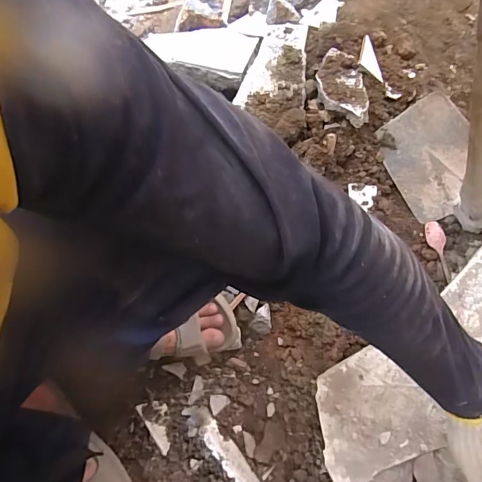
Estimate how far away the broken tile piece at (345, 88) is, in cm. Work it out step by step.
Edge pixels: (333, 47), (354, 127)
Actual size ≈ 14.5 cm
Size in the image = √((354 - 333)² + (127 - 47)²) = 83 px
Focal length ≈ 400 px
Depth = focal length · actual size / size in the image = 400 · 14.5 / 83 = 69.9 cm
